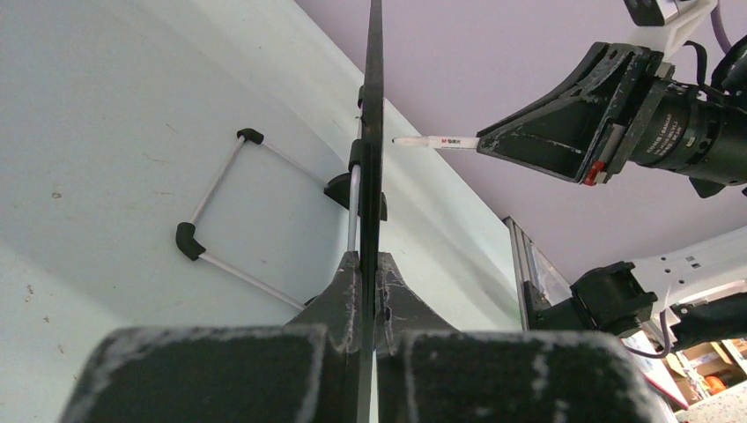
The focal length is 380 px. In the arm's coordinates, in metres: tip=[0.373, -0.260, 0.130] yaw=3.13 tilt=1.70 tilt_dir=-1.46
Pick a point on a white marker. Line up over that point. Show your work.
White marker: at (447, 143)
Going straight down, the gripper lands at: (220, 380)
Offset right in the picture ≈ 0.077 m
Offset up in the picture ≈ 0.178 m
Picture right, in the arm's axes = (cos(yaw), sin(yaw)) = (cos(3.13), sin(3.13)) = (-1.000, 0.012)
Picture up, in the arm's axes = (-sin(yaw), cos(yaw)) = (-0.012, -1.000)
Move = offset right · picture right + offset up · picture up = 0.077 · (-1.000, 0.012) + 0.178 · (-0.012, -1.000) = (-0.079, -0.177) m
Target = tip + move = (0.373, -0.260) + (-0.079, -0.177) = (0.294, -0.437) m
Distance to move = √((-0.079)² + (-0.177)²) = 0.194 m
Already lined up (within 0.02 m)? 0.194 ≥ 0.02, so no
